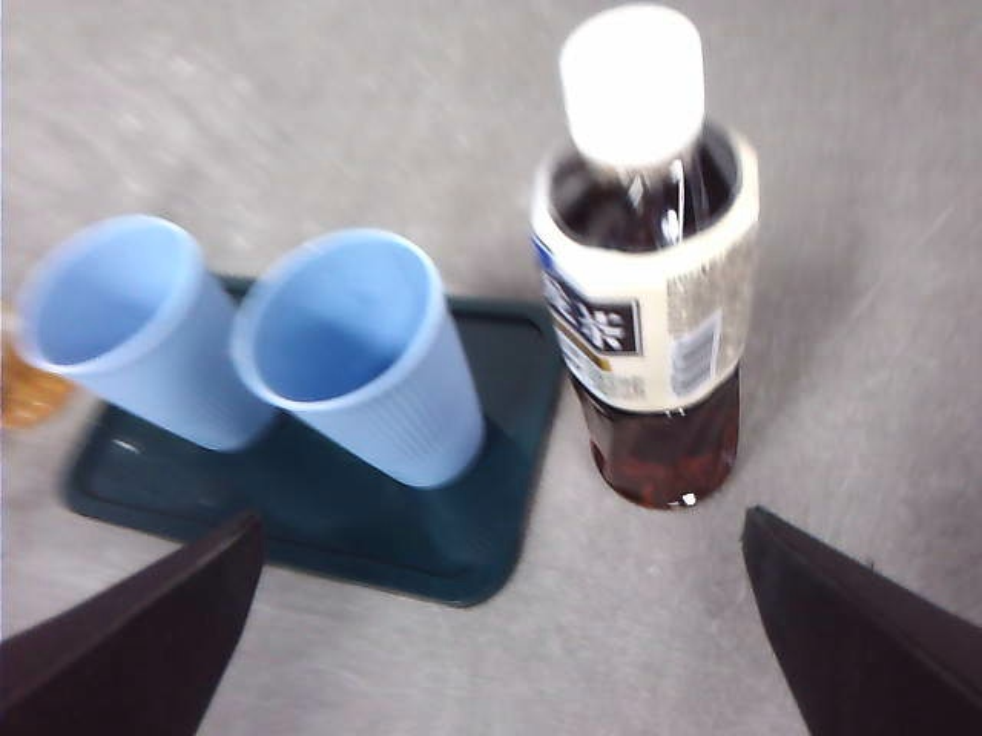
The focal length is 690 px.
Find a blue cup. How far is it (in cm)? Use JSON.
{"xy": [346, 341], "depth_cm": 32.4}
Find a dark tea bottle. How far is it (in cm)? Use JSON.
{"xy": [646, 206], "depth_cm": 16.8}
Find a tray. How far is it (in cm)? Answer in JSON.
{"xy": [339, 520], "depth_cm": 34.0}
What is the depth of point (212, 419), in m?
0.343
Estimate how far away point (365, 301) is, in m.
0.313
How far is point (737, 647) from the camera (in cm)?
27.9
